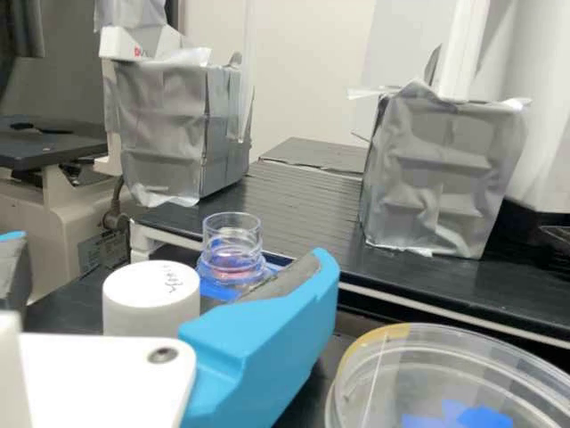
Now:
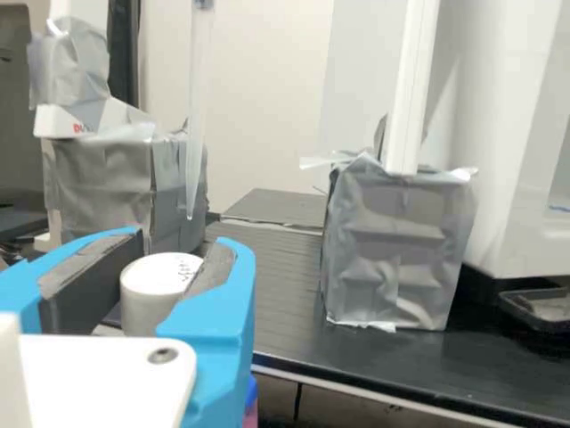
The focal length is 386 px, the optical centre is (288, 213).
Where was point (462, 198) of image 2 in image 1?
[512, 128]
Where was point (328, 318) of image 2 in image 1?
[367, 241]
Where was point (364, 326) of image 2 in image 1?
[402, 250]
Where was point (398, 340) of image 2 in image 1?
[434, 263]
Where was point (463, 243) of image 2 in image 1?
[508, 175]
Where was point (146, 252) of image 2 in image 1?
[196, 176]
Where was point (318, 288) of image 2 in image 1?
[357, 219]
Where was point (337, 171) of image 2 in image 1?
[386, 99]
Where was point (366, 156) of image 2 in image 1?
[418, 81]
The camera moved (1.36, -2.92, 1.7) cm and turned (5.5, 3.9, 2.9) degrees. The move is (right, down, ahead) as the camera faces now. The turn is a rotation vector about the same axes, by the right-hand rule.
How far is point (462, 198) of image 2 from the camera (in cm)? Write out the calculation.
Match in image 1: (512, 128)
Lens distortion: small
With the camera's turn undone = (512, 128) rotated by (-5.5, -3.9, -2.9) degrees = (471, 159)
Disparity in y = 159 - 198 = -39 px
Pixels from centre = 159 - 213 = -54 px
Depth = (focal length * move down - pixels from centre * move ahead) / disparity = (386 * (-2.92) - (-54) * 1.7) / (-39) = (-1127.12 - (-91.8)) / (-39) = -1035.32 / (-39) = 26.5 cm
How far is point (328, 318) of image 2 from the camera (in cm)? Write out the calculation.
Match in image 1: (367, 241)
Lens distortion: small
With the camera's turn undone = (367, 241) rotated by (-5.5, -3.9, -2.9) degrees = (343, 275)
Disparity in y = 275 - 318 = -43 px
Pixels from centre = 275 - 213 = 62 px
Depth = (focal length * move down - pixels from centre * move ahead) / disparity = (386 * (-2.92) - 62 * 1.7) / (-43) = (-1127.12 - 105.4) / (-43) = -1232.52 / (-43) = 28.7 cm
